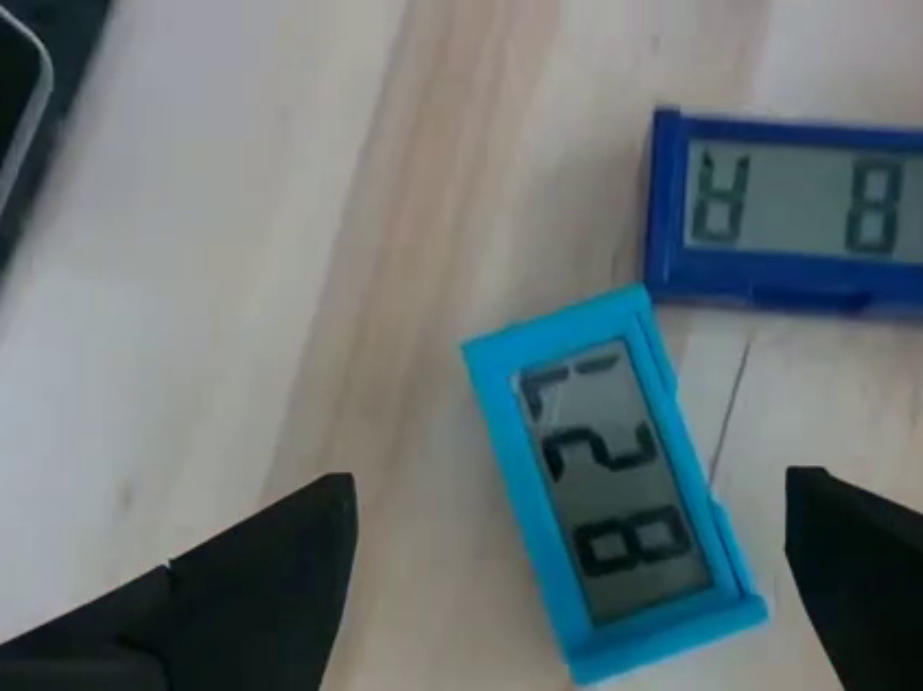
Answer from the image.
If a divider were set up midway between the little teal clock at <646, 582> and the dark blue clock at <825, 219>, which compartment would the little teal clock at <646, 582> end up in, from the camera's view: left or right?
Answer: Left
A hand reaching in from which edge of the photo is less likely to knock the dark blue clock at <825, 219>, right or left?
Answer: Left
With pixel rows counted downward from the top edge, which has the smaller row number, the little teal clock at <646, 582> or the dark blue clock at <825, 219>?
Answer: The dark blue clock
